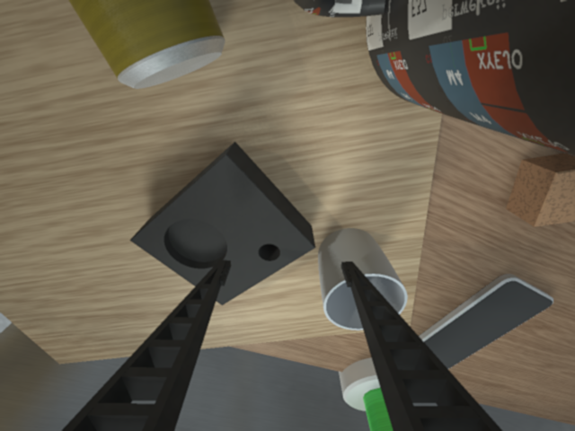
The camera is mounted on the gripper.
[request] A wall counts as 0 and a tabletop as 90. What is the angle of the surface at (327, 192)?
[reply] approximately 90 deg
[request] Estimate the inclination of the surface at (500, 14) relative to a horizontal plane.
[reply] approximately 90 deg
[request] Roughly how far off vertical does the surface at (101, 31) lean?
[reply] approximately 61 deg
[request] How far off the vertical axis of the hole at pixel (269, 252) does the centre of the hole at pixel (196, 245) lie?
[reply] approximately 2.0 in
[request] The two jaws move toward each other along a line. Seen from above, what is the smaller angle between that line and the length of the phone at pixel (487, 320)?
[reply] approximately 61 deg
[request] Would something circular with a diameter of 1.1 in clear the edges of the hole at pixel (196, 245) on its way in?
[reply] yes
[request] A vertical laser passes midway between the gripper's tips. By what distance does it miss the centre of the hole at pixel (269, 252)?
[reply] approximately 0.7 in
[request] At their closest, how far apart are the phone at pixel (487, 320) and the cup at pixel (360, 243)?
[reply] approximately 4.7 in
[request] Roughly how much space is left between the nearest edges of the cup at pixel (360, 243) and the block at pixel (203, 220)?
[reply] approximately 0.6 in
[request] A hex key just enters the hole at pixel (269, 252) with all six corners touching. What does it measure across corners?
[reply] approximately 0.6 in
